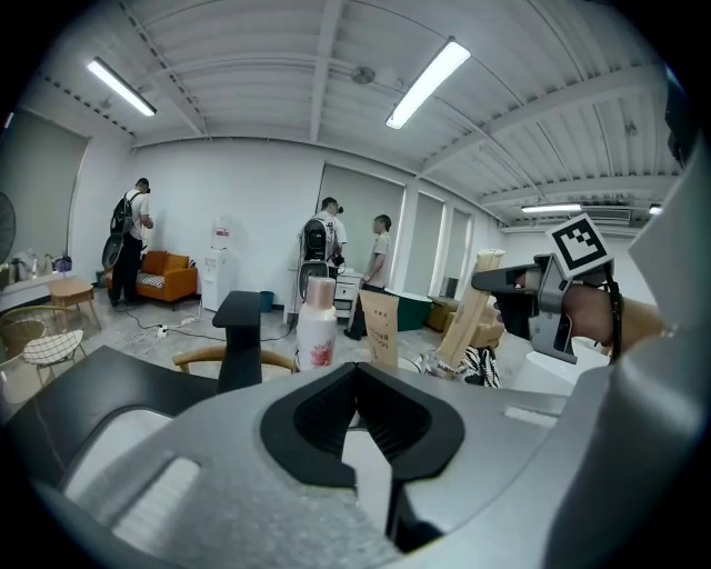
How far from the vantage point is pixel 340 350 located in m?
1.773

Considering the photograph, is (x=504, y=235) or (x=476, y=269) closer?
(x=476, y=269)

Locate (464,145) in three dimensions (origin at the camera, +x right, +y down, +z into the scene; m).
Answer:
(1.490, -1.863, 1.647)

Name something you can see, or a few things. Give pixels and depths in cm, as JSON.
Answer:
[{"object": "toothbrush", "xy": [467, 322], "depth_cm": 23.9}, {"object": "black tap", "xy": [240, 333], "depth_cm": 16.6}, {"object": "beige cup", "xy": [380, 329], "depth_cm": 18.3}, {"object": "pink bottle", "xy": [317, 326], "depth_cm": 16.5}]

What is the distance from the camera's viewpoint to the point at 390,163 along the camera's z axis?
2542 mm

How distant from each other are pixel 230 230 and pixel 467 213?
4907 mm

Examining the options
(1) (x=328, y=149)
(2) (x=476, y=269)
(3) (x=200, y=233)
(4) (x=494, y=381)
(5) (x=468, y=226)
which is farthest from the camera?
(5) (x=468, y=226)

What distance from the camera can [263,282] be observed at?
2504 mm

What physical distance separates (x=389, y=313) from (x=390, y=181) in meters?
3.451

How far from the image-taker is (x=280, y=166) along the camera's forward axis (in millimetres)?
2281

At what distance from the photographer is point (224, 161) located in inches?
77.66

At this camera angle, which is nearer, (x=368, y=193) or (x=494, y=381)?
(x=494, y=381)

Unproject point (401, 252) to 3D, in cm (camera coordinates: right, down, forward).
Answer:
(88.6, -56.1, 308.9)

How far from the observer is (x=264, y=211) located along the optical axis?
2346 mm

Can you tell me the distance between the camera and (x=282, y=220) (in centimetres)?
245.6

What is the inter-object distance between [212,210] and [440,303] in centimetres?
408.5

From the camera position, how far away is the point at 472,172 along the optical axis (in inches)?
94.44

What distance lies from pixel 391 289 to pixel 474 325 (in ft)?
9.237
